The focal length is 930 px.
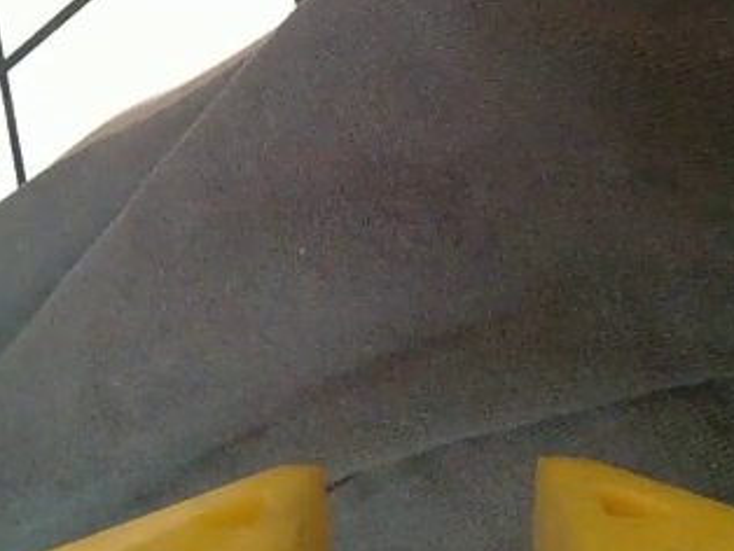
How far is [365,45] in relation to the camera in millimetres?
138

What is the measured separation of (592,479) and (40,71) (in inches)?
7.77

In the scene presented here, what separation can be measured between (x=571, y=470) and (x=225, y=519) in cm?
3.1

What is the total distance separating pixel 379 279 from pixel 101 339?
58 millimetres

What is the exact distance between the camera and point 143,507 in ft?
0.591

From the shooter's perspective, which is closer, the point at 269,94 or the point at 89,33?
the point at 269,94

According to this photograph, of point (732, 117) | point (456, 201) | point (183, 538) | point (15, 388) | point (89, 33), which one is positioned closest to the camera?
point (183, 538)

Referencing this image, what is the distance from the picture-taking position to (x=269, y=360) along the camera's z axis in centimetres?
15.9

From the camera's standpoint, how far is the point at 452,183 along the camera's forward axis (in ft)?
0.452

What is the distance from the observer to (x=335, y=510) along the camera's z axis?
0.550 ft

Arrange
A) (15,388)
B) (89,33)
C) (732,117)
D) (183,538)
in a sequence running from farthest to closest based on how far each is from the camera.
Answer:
(89,33) → (15,388) → (732,117) → (183,538)

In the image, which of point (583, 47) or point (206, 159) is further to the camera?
point (206, 159)

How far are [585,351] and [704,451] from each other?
0.021 m

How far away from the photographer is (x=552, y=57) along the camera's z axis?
12.6 cm

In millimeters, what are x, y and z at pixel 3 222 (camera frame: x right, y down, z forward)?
(-83, -12, 215)

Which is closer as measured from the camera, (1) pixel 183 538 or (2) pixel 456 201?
(1) pixel 183 538

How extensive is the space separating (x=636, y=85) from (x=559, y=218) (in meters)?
0.022

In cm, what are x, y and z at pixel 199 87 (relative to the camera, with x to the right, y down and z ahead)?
(-3.3, -3.7, 18.2)

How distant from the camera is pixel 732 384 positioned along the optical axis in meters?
0.129

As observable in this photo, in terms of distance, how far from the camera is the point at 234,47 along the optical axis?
195 mm

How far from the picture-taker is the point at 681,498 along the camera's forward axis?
81 millimetres

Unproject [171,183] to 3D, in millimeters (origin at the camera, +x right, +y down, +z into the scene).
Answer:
(-34, -16, 163)

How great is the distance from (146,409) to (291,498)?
0.093 metres
